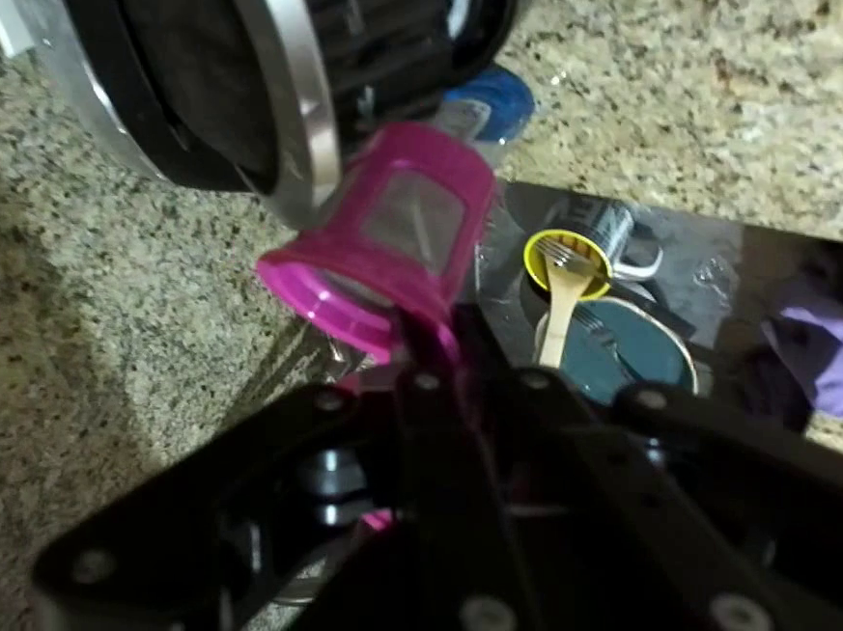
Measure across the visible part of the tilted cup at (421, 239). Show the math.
True span ≈ 5.9 cm
Endpoints: (331, 336), (489, 167)
Apparent span = √((489 − 331)² + (336 − 167)²) = 231 px
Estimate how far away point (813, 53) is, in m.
0.442
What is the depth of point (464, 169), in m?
0.175
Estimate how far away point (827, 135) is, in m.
0.466
